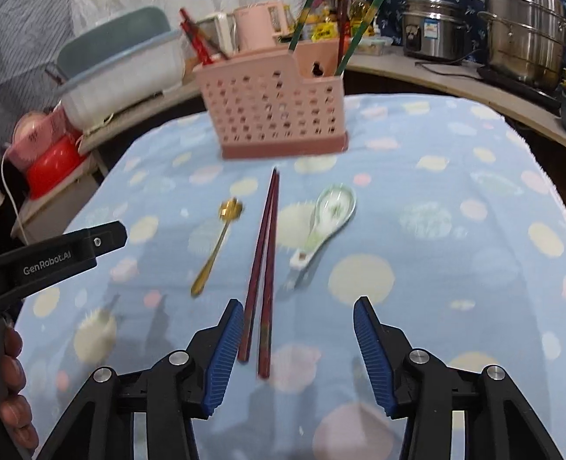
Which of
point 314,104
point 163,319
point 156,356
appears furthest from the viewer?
point 314,104

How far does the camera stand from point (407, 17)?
0.685m

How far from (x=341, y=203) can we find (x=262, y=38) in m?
0.888

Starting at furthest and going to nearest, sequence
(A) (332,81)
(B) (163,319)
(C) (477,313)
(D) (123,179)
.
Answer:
(D) (123,179), (A) (332,81), (B) (163,319), (C) (477,313)

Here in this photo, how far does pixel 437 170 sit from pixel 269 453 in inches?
12.72

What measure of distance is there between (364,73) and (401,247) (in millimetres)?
744

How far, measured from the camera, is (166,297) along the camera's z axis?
22.8 centimetres

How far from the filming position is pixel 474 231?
206 millimetres

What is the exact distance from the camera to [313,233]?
0.234 meters

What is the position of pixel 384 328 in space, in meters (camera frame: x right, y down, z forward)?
(0.036, 0.035, 0.089)

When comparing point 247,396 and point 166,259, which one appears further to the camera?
point 166,259

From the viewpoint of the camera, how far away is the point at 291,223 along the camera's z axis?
0.267 metres

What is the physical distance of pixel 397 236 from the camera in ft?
0.745

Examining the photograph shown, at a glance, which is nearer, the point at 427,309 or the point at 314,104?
the point at 427,309

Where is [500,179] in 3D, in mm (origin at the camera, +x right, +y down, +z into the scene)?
(261, -65, 246)

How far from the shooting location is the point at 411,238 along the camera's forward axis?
0.730 ft

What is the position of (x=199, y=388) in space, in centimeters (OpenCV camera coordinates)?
(-2.5, 4.5, 6.7)

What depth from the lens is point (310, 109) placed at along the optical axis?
0.312 metres

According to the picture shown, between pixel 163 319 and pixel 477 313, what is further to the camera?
pixel 163 319

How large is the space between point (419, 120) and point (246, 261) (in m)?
0.346

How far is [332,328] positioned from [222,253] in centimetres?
12.7

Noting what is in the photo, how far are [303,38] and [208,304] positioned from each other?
117.9 cm

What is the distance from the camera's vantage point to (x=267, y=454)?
0.122 m
